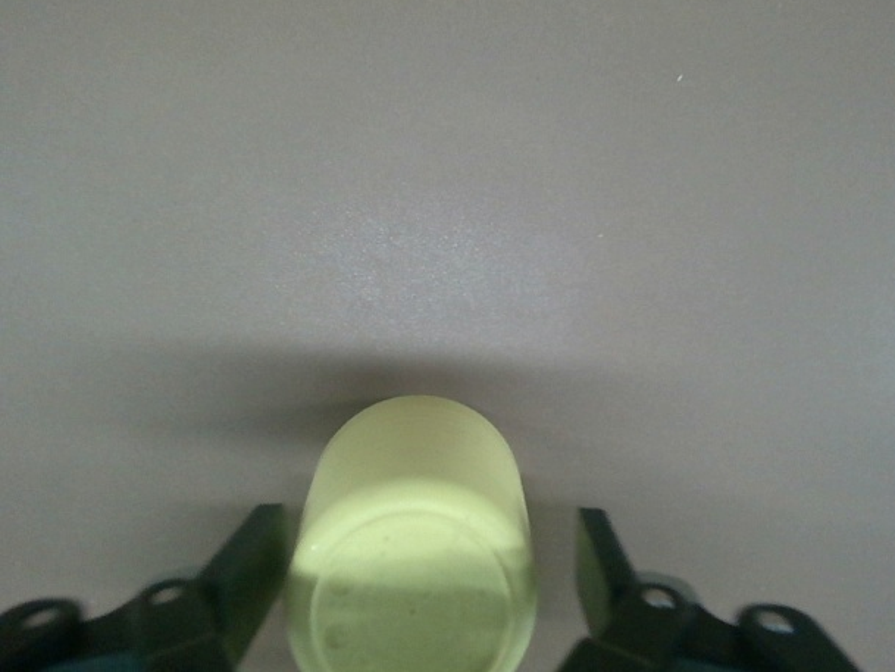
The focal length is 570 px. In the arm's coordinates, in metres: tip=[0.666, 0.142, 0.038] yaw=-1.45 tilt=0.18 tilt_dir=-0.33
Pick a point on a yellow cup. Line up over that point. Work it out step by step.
Yellow cup: at (413, 575)
Where the gripper would land: (436, 528)
Offset right in the image ~ -0.006 m
Offset up in the image ~ 0.002 m
Image right, in the arm's axes = (cos(yaw), sin(yaw)) = (cos(-1.45), sin(-1.45)) = (0.121, -0.993)
Image up, in the arm's axes = (-sin(yaw), cos(yaw)) = (0.993, 0.121)
Move = offset right * image right + offset up * image up = -0.006 * (0.121, -0.993) + 0.002 * (0.993, 0.121) = (0.001, 0.006) m
Target = tip + move = (0.666, 0.142) + (0.001, 0.006) = (0.667, 0.148) m
Distance to move = sqrt(0.001**2 + 0.006**2) = 0.006 m
Lined up before the move (within 0.02 m)? 0.006 < 0.02, so yes
